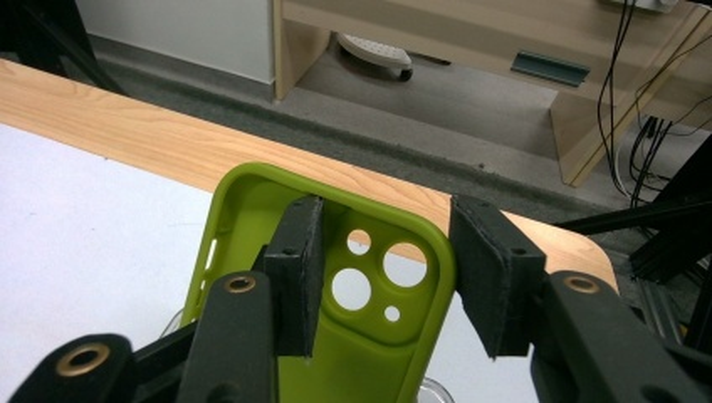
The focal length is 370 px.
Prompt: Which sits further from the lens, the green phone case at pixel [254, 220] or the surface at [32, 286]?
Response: surface at [32, 286]

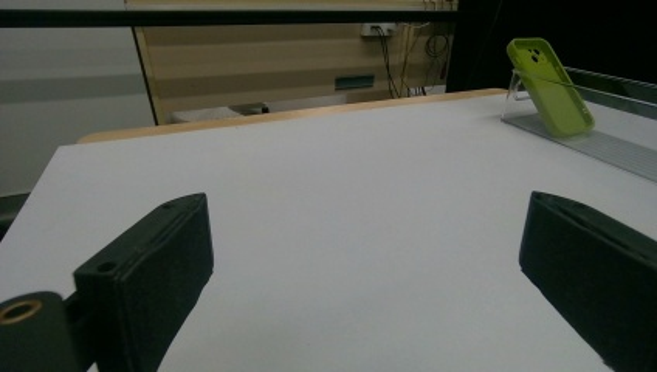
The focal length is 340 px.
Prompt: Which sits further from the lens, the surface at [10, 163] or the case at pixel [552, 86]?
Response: surface at [10, 163]

